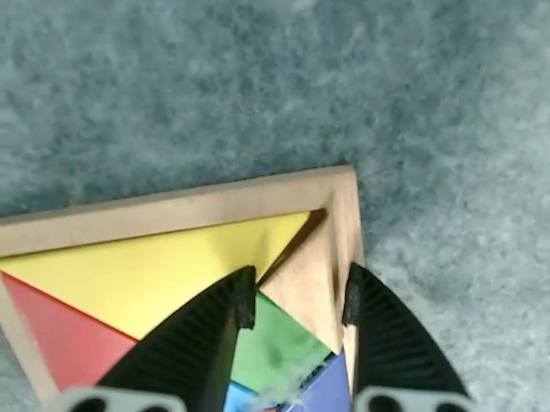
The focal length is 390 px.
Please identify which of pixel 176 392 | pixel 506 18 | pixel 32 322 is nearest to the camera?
pixel 176 392

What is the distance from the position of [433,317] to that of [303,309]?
0.161 ft

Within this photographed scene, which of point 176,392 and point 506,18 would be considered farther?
point 506,18

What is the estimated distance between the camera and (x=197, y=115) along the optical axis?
112mm

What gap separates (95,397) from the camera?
72mm

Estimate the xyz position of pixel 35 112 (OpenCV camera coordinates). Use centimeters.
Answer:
(-7.1, -2.7, 11.1)

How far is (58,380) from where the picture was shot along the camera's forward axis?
13.3 centimetres

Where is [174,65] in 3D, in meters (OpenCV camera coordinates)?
(-0.031, -0.039, 0.107)

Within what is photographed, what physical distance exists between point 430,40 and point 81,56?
3.73 inches

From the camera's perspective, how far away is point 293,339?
0.426 feet

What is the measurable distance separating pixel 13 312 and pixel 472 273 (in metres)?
0.15

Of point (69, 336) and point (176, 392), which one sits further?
point (69, 336)

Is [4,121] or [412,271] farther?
[412,271]

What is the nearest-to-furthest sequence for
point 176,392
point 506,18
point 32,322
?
point 176,392
point 506,18
point 32,322

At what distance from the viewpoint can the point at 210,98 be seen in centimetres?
11.0

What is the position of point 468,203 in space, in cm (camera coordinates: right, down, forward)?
(5.8, -0.1, 12.3)

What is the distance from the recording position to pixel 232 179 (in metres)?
0.12

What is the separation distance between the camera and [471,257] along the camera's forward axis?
130mm

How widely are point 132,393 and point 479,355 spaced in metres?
0.13

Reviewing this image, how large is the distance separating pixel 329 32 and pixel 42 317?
0.407 feet

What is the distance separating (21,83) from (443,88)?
4.65 inches

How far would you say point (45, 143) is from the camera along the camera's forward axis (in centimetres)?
11.4

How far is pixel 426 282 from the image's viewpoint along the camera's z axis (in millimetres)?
134
